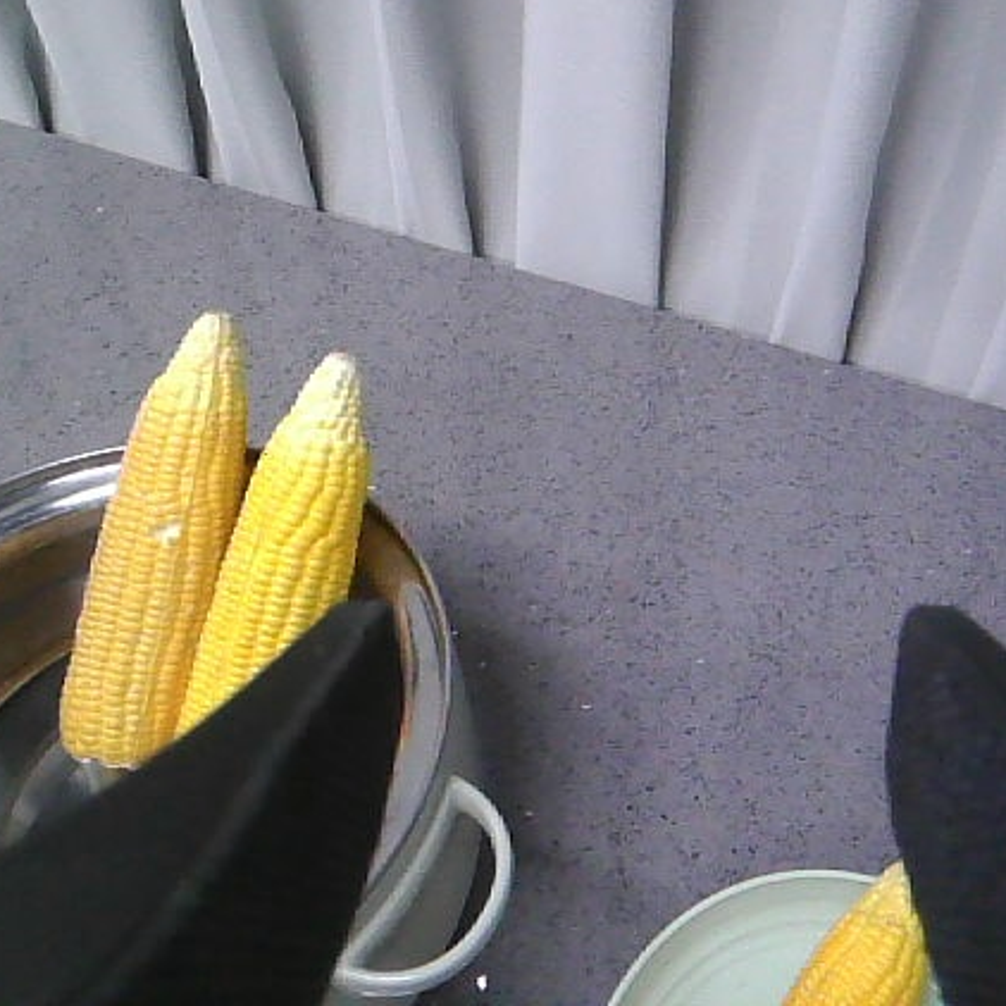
The corn near x=168, y=518, length end to end? (Unit: cm)
=> 17.6
How far from the camera would you say the white plate is? (Unit: cm)
=> 47.9
Where along the depth axis is the corn near x=168, y=518, counting from the camera? (Unit: cm)
=> 44.2
